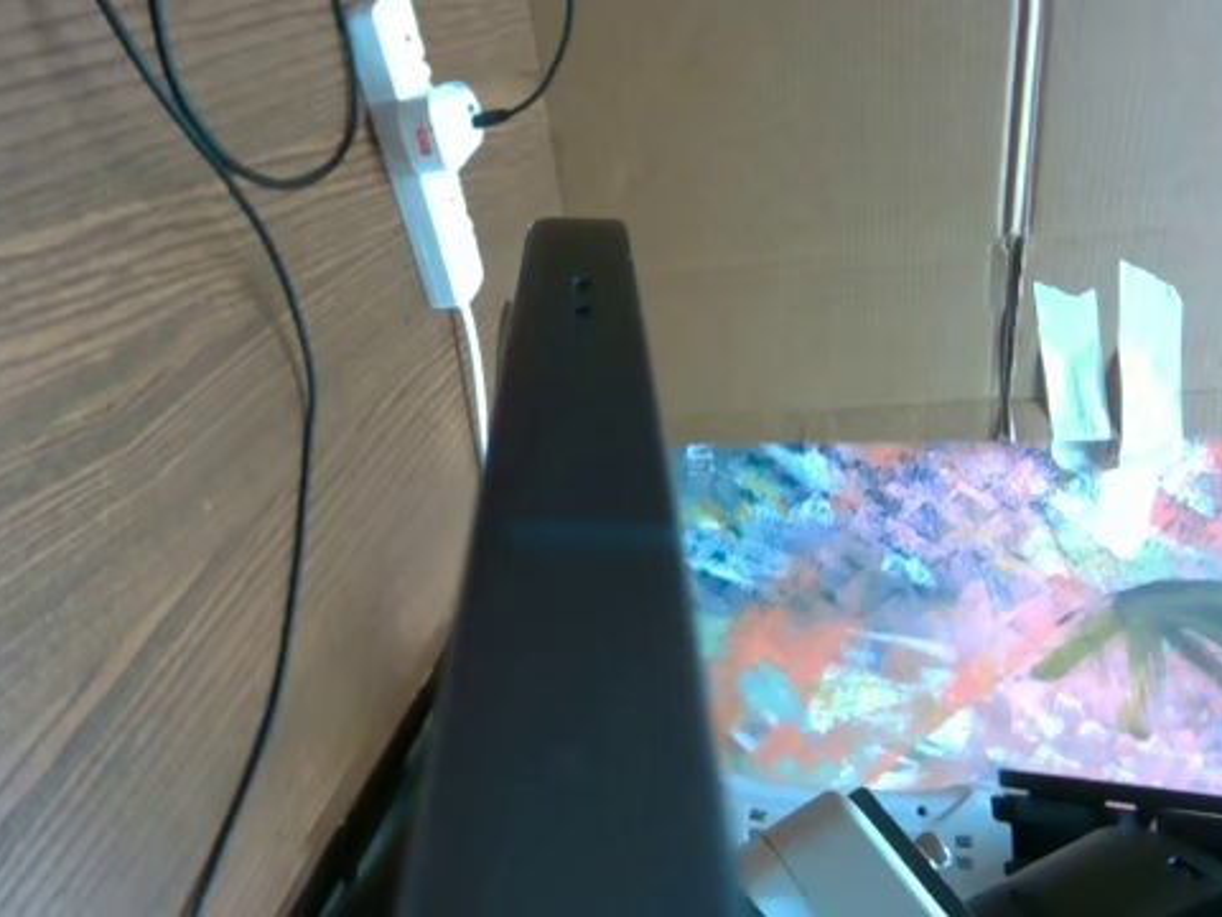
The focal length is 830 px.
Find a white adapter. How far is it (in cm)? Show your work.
Position in the image: (421, 113)
Edges: (387, 164), (482, 134)
Span in the image = sqrt((482 - 387)^2 + (164 - 134)^2) = 100 px
True span: about 6.6 cm
Depth = focal length * true span / span in the image = 830 * 6.6 / 100 = 54.8 cm
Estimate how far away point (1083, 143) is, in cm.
73.0
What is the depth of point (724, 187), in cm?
84.1
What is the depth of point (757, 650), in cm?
112.4
